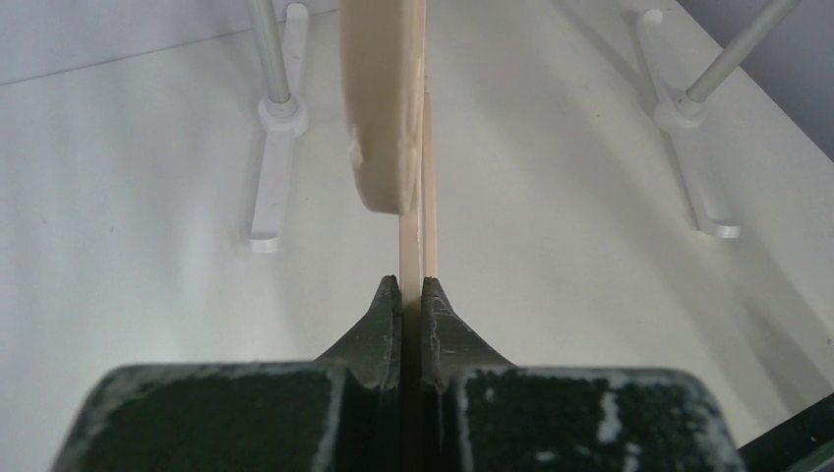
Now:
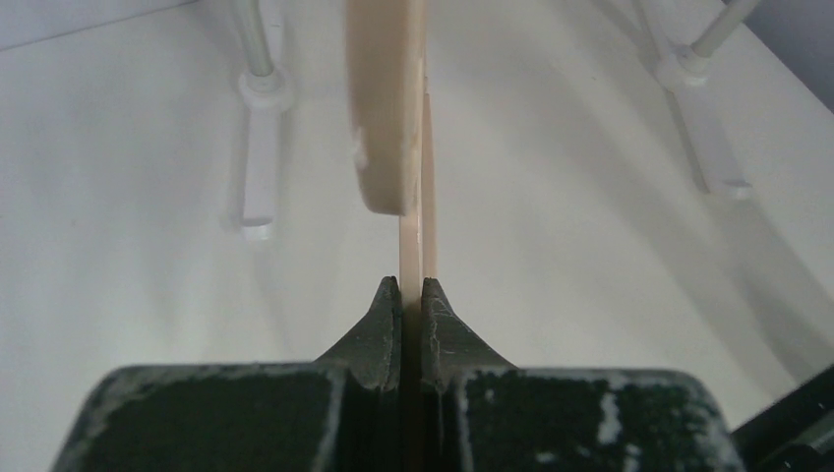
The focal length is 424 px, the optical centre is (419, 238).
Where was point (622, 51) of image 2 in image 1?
[620, 92]
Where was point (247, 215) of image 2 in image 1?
[255, 229]
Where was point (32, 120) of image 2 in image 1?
[67, 134]
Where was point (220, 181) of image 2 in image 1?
[234, 197]
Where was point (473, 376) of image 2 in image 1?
on the gripper
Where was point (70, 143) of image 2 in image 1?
[99, 156]
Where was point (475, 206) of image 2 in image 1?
[474, 231]
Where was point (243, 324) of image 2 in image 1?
[246, 333]
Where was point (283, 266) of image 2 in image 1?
[288, 280]
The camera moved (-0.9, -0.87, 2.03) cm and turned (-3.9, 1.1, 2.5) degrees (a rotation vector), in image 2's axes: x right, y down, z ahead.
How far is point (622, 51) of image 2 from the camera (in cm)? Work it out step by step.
In image 1: (620, 92)
Lens distortion: small
Without the rotation = (620, 92) rotated by (3.9, -1.1, -2.5) degrees = (608, 52)
Shift in x = 608 − 622 = -14 px
Pixels from centre = 608 − 419 = 189 px
Depth = (focal length × move right − pixels from centre × move ahead) ÷ shift = (424 × (-0.9) − 189 × 2.03) ÷ (-14) = (-381.6 − 383.67) ÷ (-14) = -765.27 ÷ (-14) = 54.7 cm
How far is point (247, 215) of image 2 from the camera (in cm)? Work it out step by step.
In image 1: (255, 229)
Lens distortion: small
Without the rotation = (255, 229) rotated by (3.9, -1.1, -2.5) degrees = (244, 207)
Shift in y = 207 − 215 = -8 px, too small to triangulate
Depth ≈ 41.8 cm
